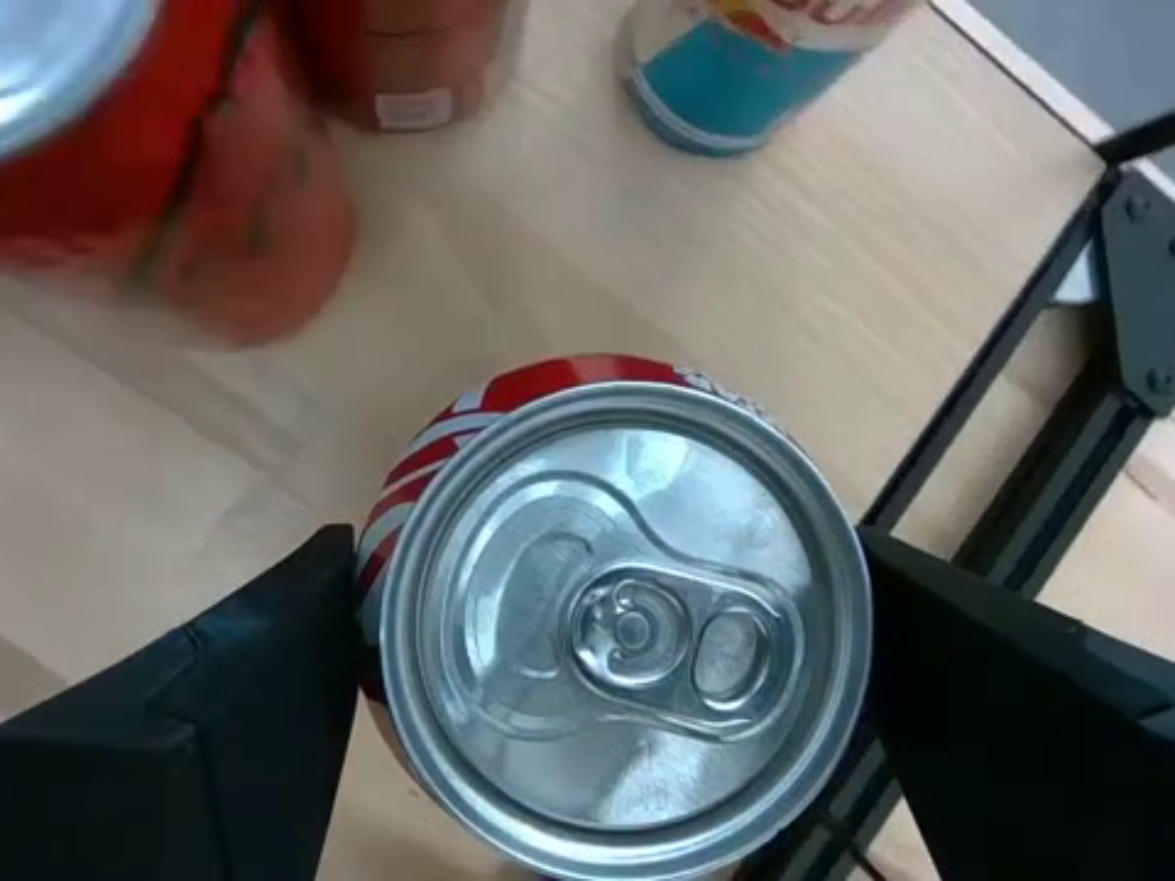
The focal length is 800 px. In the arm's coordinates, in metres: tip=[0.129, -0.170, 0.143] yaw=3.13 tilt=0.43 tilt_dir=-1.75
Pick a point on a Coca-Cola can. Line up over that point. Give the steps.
Coca-Cola can: at (618, 588)
Going straight down, the gripper lands at: (627, 570)
Gap right in the picture ≈ -0.005 m
Gap up in the picture ≈ 0.001 m
Picture right, in the arm's axes = (cos(yaw), sin(yaw)) = (cos(3.13), sin(3.13)) = (-1.000, 0.012)
Picture up, in the arm's axes = (-sin(yaw), cos(yaw)) = (-0.012, -1.000)
Move = gap right × picture right + gap up × picture up = -0.005 × (-1.000, 0.012) + 0.001 × (-0.012, -1.000) = (0.005, -0.001) m
Goal = tip + move = (0.129, -0.170) + (0.005, -0.001) = (0.134, -0.171) m
Length of the move = √(0.005² + (-0.001)²) = 0.005 m
Lined up before the move (within 0.02 m)? 0.005 < 0.02, so yes
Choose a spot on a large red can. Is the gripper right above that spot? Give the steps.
Large red can: at (79, 135)
Going straight down, the gripper lands at: (627, 570)
Gap right in the picture ≈ -0.064 m
Gap up in the picture ≈ 0.049 m
Picture right, in the arm's axes = (cos(yaw), sin(yaw)) = (cos(3.13), sin(3.13)) = (-1.000, 0.012)
Picture up, in the arm's axes = (-sin(yaw), cos(yaw)) = (-0.012, -1.000)
Move = gap right × picture right + gap up × picture up = -0.064 × (-1.000, 0.012) + 0.049 × (-0.012, -1.000) = (0.063, -0.050) m
Goal = tip + move = (0.129, -0.170) + (0.063, -0.050) = (0.192, -0.220) m
Length of the move = √(0.063² + (-0.050)²) = 0.080 m
Lined up (within 0.02 m)? 0.080 ≥ 0.02, so no
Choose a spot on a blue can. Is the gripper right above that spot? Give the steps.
Blue can: at (733, 62)
Going straight down, the gripper lands at: (627, 570)
Gap right in the picture ≈ 0.032 m
Gap up in the picture ≈ 0.101 m
Picture right, in the arm's axes = (cos(yaw), sin(yaw)) = (cos(3.13), sin(3.13)) = (-1.000, 0.012)
Picture up, in the arm's axes = (-sin(yaw), cos(yaw)) = (-0.012, -1.000)
Move = gap right × picture right + gap up × picture up = 0.032 × (-1.000, 0.012) + 0.101 × (-0.012, -1.000) = (-0.033, -0.101) m
Goal = tip + move = (0.129, -0.170) + (-0.033, -0.101) = (0.096, -0.271) m
Length of the move = √((-0.033)² + (-0.101)²) = 0.106 m
Lined up (within 0.02 m)? 0.106 ≥ 0.02, so no
